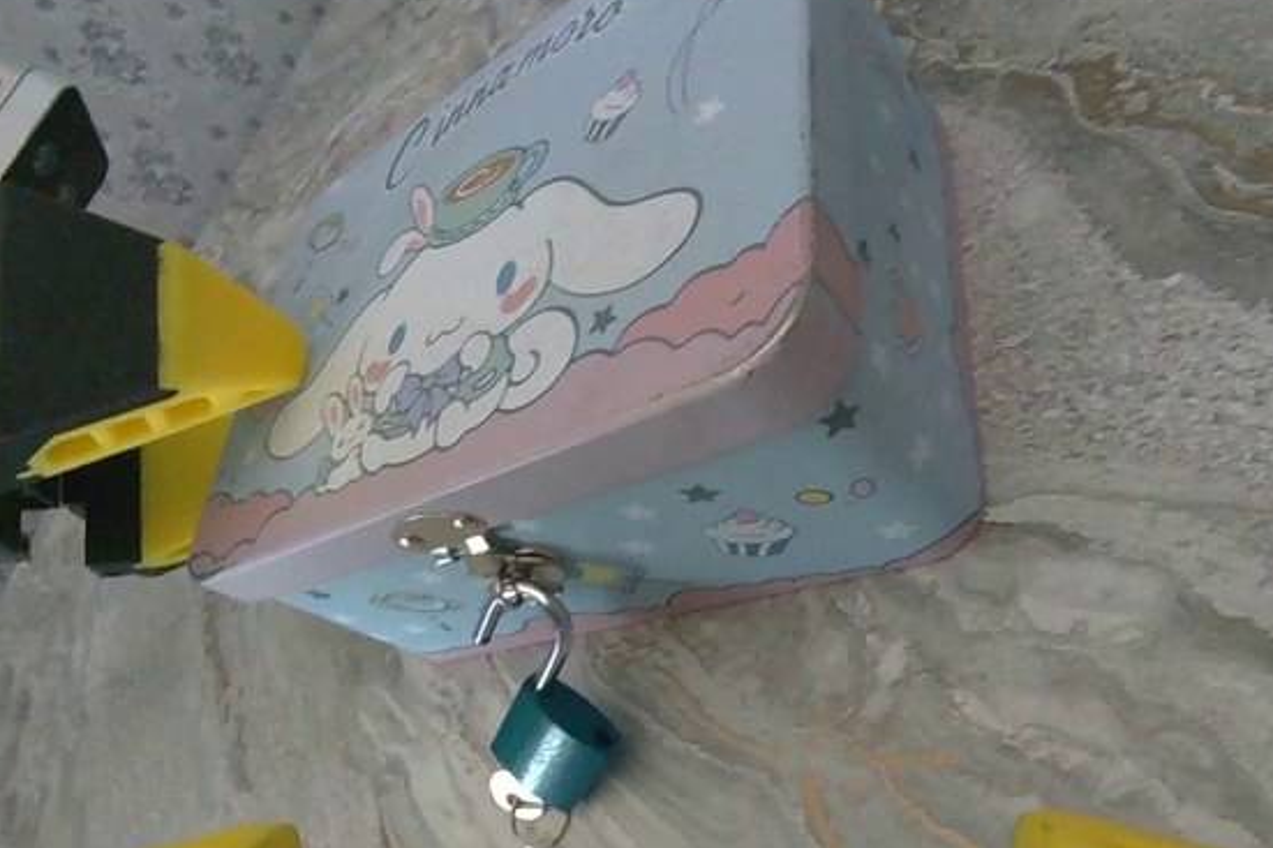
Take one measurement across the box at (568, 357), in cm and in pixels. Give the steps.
True size ≈ 13.9 cm
Endpoints: (514, 47), (615, 625)
Size in the image = √((615 - 514)² + (625 - 47)²) = 587 px
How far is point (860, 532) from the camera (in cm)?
16.8
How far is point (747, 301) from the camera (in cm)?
12.9
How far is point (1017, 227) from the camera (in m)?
0.197
